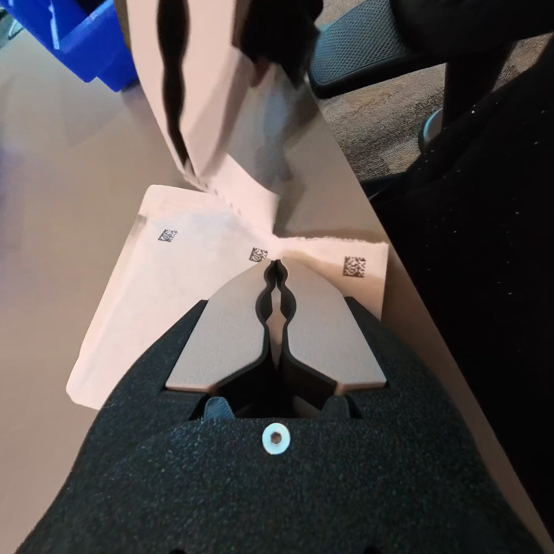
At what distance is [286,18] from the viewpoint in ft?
0.319

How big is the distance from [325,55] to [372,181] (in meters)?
0.166

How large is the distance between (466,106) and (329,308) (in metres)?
0.342

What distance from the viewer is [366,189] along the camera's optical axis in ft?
1.057

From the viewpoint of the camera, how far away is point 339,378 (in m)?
0.065

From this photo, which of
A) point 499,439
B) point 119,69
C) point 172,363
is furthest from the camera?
point 119,69

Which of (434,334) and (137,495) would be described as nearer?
(137,495)

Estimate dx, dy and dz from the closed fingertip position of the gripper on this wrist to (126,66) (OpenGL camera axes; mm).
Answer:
(-143, 191, -76)

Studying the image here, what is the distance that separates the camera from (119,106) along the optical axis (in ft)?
0.792

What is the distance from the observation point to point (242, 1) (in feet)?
0.265

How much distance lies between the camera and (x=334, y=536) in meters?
0.038

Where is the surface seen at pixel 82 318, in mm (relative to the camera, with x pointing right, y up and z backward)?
(-159, -34, -191)

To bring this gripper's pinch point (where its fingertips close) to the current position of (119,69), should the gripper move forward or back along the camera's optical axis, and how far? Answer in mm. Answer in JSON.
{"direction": "forward", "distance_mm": 76}

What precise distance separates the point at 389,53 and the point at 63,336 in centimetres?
36.5

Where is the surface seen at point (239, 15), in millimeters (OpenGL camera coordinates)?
(-13, 93, -82)

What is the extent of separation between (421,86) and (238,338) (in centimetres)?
123.3

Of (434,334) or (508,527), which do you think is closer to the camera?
(508,527)

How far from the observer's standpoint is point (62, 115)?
273 millimetres

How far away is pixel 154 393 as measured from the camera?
63mm

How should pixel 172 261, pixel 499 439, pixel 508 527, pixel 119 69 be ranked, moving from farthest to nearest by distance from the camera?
pixel 119 69 > pixel 172 261 > pixel 499 439 > pixel 508 527

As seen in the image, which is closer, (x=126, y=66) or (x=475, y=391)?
(x=475, y=391)

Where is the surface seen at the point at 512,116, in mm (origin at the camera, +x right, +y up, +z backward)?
(128, 87, -126)

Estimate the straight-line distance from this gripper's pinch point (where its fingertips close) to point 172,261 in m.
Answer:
0.074

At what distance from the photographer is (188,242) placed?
16.4 centimetres

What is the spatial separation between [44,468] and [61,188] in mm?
248

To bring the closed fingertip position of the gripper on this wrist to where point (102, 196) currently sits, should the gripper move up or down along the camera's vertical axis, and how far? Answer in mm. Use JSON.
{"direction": "up", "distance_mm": 67}

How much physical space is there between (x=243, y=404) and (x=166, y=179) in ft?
0.632
